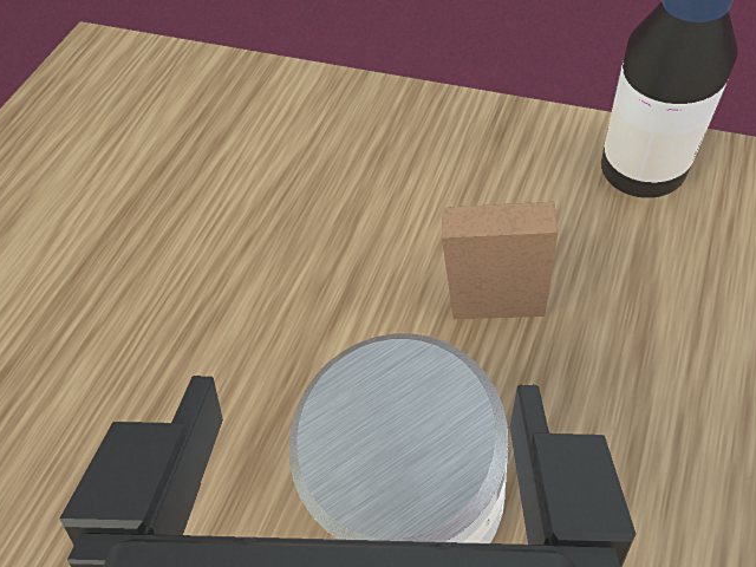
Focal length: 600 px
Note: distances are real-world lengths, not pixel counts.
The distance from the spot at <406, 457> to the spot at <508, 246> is 116 mm.
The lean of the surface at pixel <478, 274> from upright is 0 deg.
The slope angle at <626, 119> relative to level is 90 deg.
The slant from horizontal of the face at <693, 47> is 63 deg.
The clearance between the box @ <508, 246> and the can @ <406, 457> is 58 mm.
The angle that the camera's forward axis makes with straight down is 31 deg.
